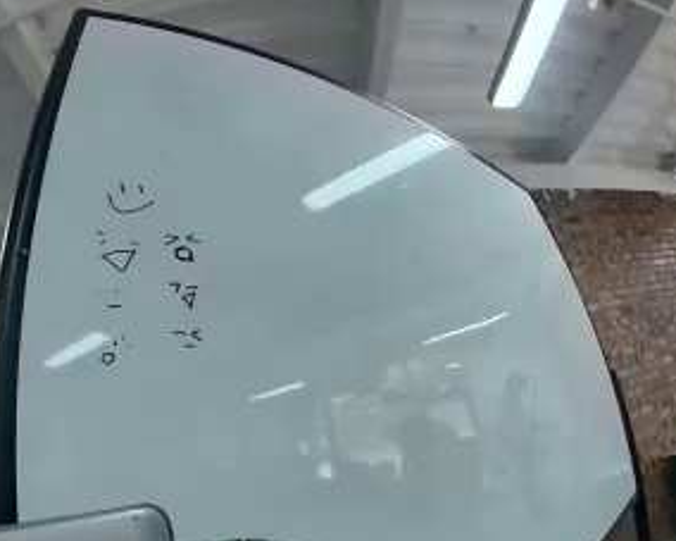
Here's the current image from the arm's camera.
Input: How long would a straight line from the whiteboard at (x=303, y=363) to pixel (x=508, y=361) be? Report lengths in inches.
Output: Measured point to point, the whiteboard at (x=303, y=363) and pixel (x=508, y=361) are 14.4 inches apart.
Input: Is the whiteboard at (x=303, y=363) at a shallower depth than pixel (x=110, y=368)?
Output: Nope
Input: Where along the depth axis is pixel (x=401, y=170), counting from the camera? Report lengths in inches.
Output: From the look of it, pixel (x=401, y=170) is 23.5 inches from the camera.
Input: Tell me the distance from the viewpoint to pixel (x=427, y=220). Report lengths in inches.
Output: The distance between the lens and pixel (x=427, y=220) is 22.1 inches.
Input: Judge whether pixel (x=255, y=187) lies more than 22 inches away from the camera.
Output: Nope
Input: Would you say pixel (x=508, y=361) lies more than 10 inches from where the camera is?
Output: Yep
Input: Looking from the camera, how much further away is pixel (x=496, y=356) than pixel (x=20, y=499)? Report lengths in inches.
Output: Depth-wise, pixel (x=496, y=356) exceeds pixel (x=20, y=499) by 15.1 inches.
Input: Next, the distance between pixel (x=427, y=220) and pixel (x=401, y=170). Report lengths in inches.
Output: As the crow flies, pixel (x=427, y=220) to pixel (x=401, y=170) is 3.8 inches.
